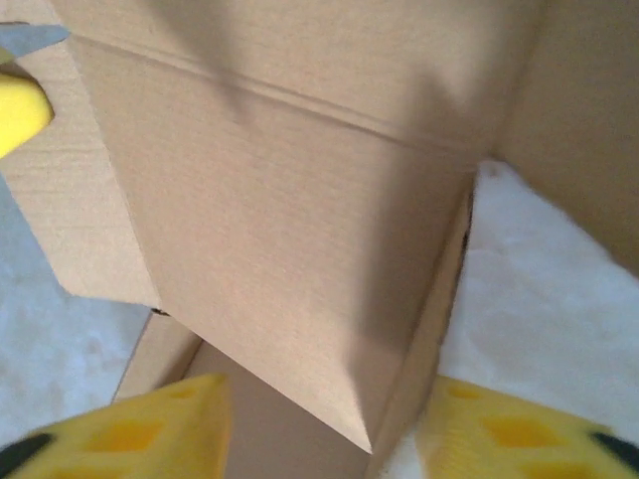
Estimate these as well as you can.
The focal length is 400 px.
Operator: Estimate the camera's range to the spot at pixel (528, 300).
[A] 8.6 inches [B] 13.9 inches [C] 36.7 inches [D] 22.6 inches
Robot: A
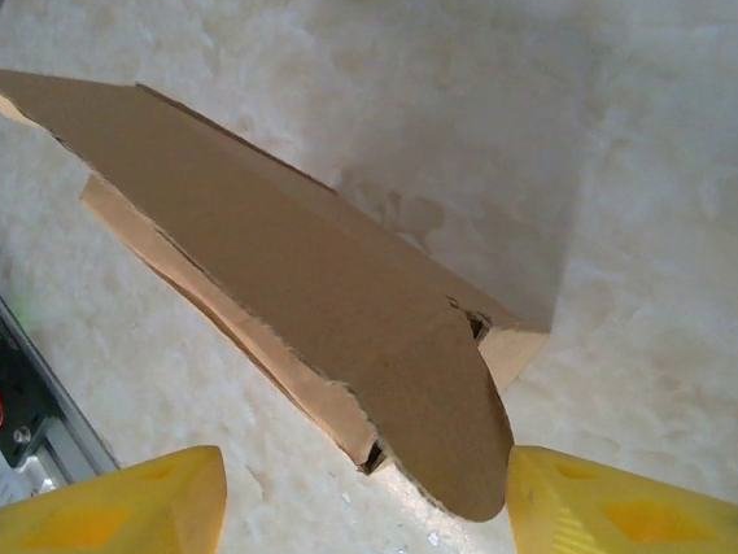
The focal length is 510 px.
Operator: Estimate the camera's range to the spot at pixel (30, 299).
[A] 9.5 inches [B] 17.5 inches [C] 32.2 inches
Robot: B
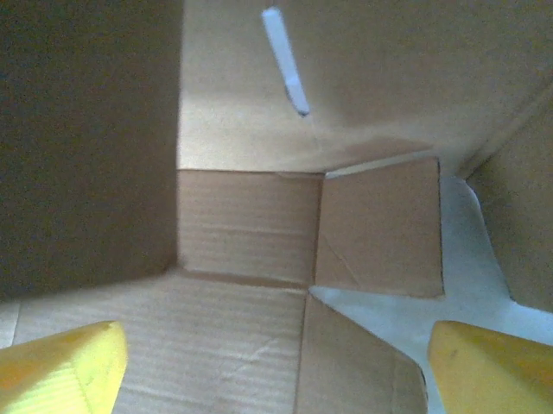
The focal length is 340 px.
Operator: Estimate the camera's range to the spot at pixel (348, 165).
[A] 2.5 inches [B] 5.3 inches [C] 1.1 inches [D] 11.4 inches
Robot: B
